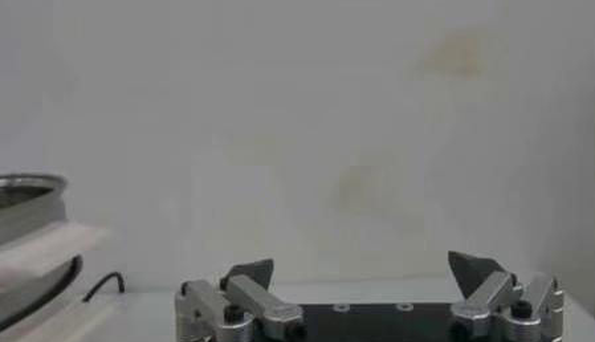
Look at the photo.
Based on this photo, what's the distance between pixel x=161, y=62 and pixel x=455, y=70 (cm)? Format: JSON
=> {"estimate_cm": 40.1}
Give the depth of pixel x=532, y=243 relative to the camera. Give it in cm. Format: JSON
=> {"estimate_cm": 61.3}
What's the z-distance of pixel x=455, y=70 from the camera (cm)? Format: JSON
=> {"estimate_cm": 57.5}
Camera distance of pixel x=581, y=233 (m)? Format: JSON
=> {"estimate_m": 0.603}
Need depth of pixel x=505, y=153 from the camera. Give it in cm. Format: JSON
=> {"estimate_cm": 59.1}
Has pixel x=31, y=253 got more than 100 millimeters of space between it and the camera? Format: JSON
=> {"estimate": true}
